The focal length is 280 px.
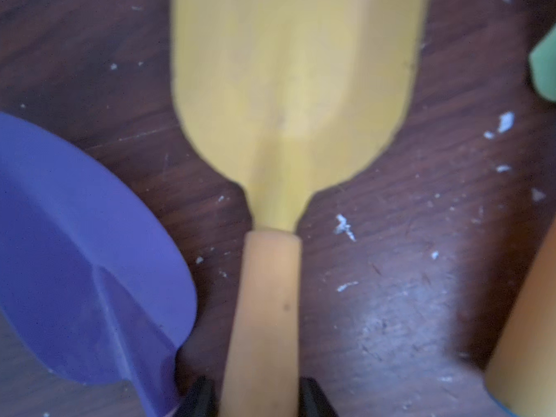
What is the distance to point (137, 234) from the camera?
0.095m

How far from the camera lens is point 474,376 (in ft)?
0.338

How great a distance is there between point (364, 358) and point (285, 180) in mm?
68

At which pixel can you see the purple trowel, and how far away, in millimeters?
(62, 248), 96 millimeters

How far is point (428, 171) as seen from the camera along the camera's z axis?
3.90 inches

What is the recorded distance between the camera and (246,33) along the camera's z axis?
8.9 cm

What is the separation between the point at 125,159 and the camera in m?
0.100

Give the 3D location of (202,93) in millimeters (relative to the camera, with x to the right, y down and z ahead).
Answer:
(-26, -36, 92)

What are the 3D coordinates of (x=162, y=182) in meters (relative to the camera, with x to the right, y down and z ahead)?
(-0.044, -0.009, 0.100)

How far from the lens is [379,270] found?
0.331 feet

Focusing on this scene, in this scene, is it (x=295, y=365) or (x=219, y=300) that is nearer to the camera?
(x=295, y=365)

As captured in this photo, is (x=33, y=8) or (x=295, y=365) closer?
(x=295, y=365)

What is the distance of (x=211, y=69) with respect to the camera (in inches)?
3.59

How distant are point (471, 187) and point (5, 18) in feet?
0.579

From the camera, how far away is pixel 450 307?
102mm

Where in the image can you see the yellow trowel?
(292,64)

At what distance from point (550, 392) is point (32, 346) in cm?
17.0

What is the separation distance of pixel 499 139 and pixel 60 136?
0.155 m
